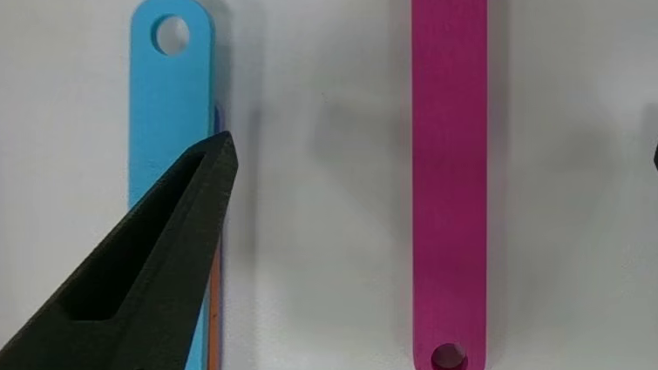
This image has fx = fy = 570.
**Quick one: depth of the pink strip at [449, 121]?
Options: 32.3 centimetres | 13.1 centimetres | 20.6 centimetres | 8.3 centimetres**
13.1 centimetres

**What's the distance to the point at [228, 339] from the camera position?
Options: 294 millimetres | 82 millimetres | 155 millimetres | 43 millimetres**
155 millimetres

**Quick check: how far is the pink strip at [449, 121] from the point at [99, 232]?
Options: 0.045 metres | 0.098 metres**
0.098 metres

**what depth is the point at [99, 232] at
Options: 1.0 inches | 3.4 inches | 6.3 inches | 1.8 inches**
6.3 inches

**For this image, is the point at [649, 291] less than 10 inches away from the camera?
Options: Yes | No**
Yes

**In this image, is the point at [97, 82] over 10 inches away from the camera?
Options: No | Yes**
No

